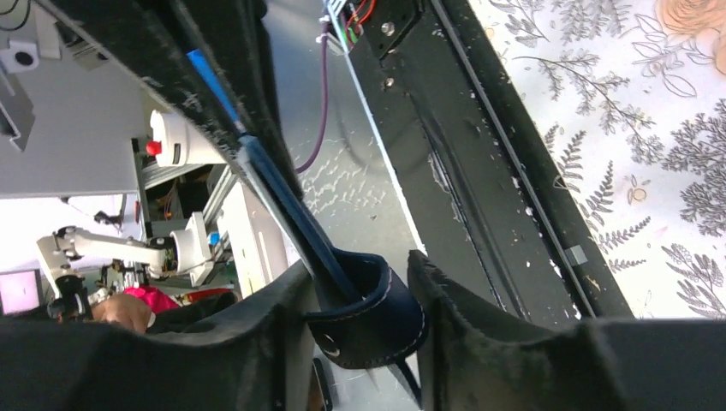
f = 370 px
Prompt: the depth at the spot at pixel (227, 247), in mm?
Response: The depth is 834 millimetres.

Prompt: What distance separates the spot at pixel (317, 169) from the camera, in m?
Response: Its depth is about 0.535 metres.

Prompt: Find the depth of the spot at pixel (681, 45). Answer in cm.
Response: Looks like 21.8 centimetres.

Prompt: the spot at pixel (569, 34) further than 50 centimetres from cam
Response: nope

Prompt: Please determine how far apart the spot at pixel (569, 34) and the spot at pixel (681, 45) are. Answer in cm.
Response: They're about 6.8 centimetres apart.

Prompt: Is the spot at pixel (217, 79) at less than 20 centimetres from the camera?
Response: yep

